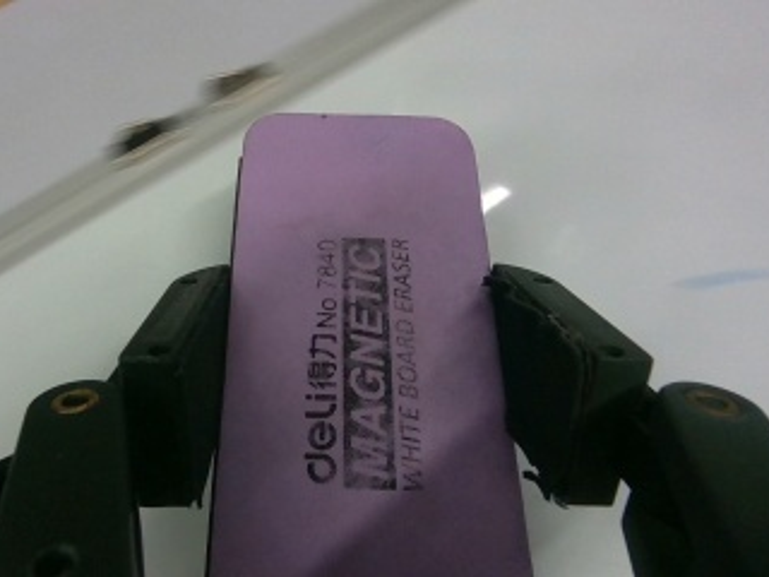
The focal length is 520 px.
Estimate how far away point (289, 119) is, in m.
0.105
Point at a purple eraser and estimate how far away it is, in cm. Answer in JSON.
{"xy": [368, 474], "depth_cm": 7.7}
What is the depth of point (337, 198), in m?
0.098
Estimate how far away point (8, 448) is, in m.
0.123
